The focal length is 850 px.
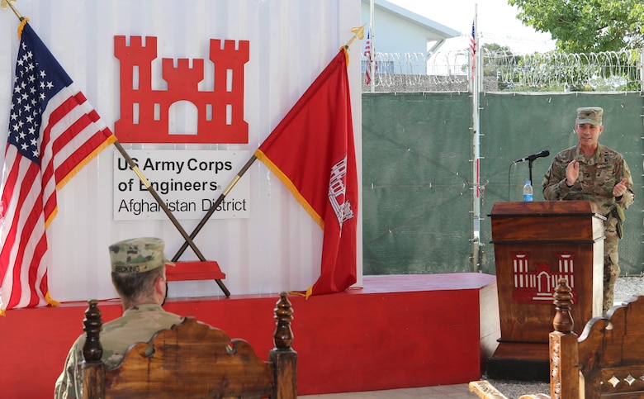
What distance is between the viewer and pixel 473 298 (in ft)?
20.0

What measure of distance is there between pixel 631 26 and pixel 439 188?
13.5 metres

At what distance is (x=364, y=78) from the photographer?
1230cm

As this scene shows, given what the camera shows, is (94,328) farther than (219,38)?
No

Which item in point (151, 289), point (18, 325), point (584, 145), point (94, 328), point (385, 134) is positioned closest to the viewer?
point (94, 328)

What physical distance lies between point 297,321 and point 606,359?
337 centimetres

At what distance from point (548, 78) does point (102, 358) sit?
8.21 meters

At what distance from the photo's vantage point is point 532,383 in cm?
598

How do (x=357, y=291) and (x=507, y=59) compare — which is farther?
(x=507, y=59)

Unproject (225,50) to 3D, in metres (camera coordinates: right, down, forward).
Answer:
(-0.66, -1.03, 5.89)

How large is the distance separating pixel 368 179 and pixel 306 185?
11.4 feet

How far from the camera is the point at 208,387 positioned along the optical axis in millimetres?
2377

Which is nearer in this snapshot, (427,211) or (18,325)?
(18,325)

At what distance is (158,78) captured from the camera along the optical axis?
19.0ft

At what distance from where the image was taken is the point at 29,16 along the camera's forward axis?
5.51 meters

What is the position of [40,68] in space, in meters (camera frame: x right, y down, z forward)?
(-1.80, -0.84, 5.43)

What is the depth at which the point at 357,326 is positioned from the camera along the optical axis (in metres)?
5.88

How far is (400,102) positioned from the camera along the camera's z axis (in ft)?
31.1

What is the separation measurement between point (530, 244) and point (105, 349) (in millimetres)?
3835

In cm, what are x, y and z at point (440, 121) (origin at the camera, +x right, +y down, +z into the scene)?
(132, -87, 951)

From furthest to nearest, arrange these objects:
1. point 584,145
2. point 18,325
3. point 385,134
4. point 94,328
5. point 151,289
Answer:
1. point 385,134
2. point 584,145
3. point 18,325
4. point 151,289
5. point 94,328

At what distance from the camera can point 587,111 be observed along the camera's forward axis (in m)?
6.46

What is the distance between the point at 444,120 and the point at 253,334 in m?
4.60
